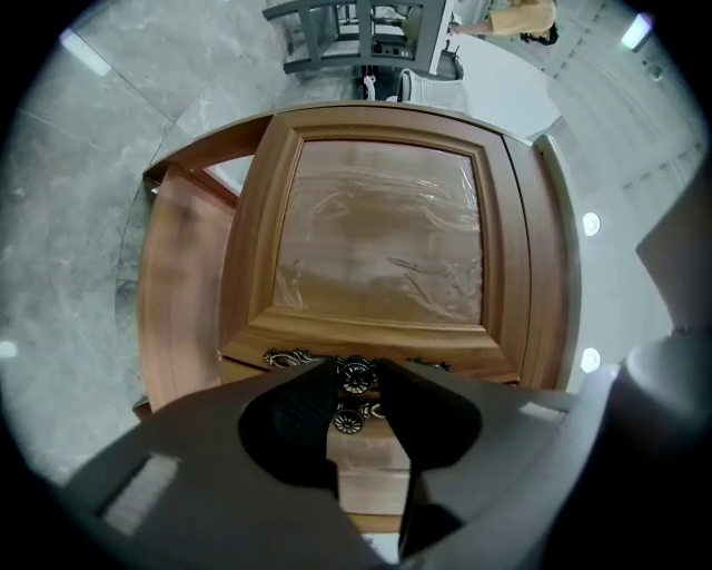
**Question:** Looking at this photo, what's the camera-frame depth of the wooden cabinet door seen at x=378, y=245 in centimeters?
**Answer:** 12.0 cm

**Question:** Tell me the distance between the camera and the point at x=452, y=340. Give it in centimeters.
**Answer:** 11.1 cm

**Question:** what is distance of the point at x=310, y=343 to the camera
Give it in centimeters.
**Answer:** 11.4 cm

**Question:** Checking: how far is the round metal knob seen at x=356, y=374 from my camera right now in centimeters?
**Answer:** 10.0 cm

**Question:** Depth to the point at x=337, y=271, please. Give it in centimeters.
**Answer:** 12.0 cm

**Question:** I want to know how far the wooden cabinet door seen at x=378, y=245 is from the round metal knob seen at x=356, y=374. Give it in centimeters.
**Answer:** 8.9 cm

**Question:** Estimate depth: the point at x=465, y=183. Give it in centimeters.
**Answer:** 13.1 cm

